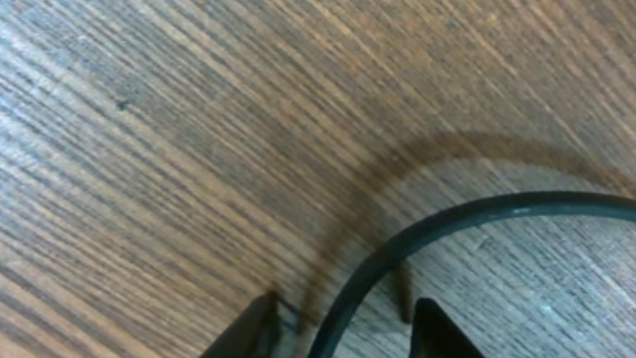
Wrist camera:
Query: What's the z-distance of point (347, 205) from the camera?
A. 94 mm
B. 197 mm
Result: A.
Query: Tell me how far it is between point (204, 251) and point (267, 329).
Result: 20 mm
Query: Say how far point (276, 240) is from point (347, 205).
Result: 15 mm
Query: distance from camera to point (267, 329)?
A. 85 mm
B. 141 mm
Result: A.
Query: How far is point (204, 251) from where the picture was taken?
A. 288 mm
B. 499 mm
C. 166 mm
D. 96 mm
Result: D.
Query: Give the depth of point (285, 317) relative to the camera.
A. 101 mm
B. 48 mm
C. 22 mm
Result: A.
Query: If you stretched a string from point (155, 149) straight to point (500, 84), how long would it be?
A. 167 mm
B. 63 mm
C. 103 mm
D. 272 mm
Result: B.
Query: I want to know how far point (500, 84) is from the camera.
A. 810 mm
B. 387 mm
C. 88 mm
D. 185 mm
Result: C.
